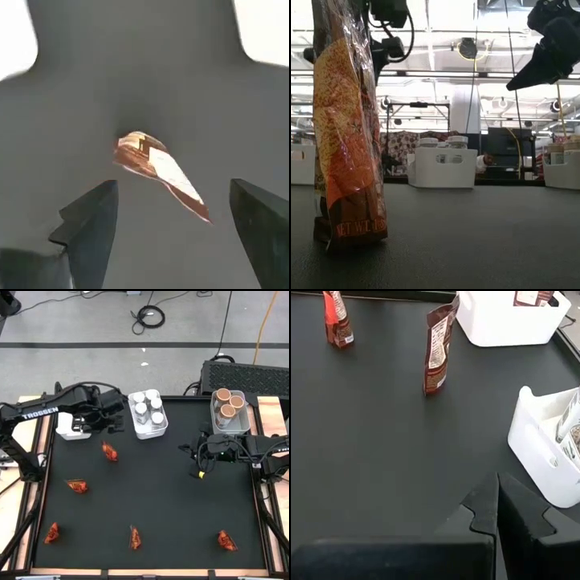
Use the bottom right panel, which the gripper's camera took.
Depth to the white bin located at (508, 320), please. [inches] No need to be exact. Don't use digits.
Eighteen inches.
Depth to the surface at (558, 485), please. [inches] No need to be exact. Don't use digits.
Ten inches.
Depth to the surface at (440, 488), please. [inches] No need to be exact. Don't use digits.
Twelve inches.
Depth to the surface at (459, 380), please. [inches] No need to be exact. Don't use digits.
Sixteen inches.
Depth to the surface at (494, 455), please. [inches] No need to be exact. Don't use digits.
Thirteen inches.
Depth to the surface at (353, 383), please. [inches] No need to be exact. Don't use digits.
Fifteen inches.
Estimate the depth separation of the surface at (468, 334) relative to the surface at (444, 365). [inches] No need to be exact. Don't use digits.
Five inches.
